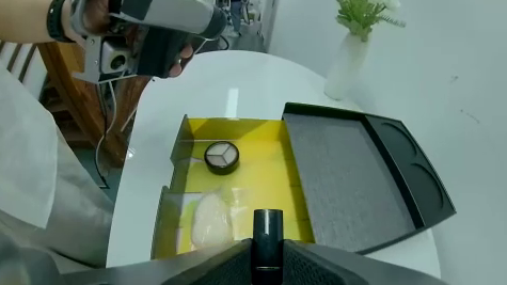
Q1. What's the distance from my viewpoint to the pale puff near (209, 219)?
A1. Approximately 5.6 inches

Q2. Estimate how far from the lens the round compact near (220, 157) is.
A2. Approximately 8.5 inches

Q3. Measure the width of the round compact near (220, 157) from the image.
A3. Approximately 1.9 inches

Q4. Any idea how far the black lipstick tube near (266, 255) is from the white vase near (348, 69)?
A4. Approximately 16.9 inches

